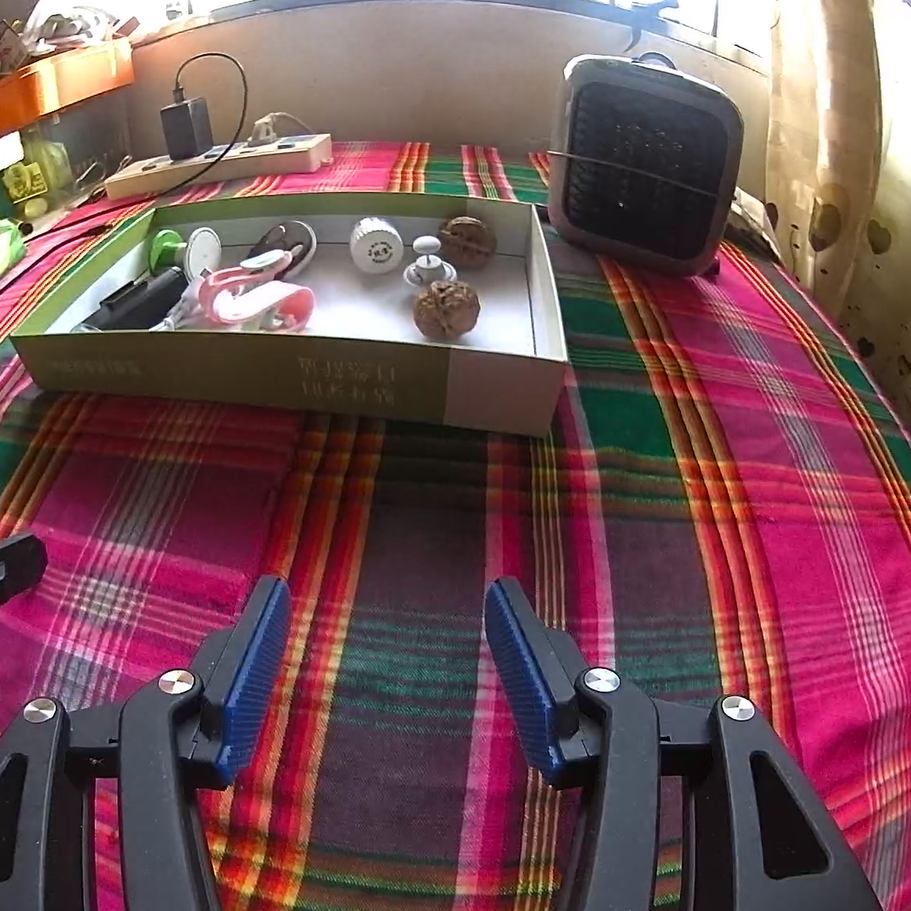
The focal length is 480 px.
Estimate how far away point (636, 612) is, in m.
0.123
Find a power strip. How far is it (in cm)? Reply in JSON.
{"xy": [298, 155], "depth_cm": 37.9}
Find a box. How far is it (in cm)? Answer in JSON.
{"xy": [363, 359], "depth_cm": 15.2}
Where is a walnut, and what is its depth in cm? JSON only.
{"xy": [446, 310], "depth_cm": 18.4}
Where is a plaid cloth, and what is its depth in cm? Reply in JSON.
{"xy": [728, 515], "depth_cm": 14.1}
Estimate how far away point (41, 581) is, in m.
0.133
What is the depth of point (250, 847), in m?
0.087
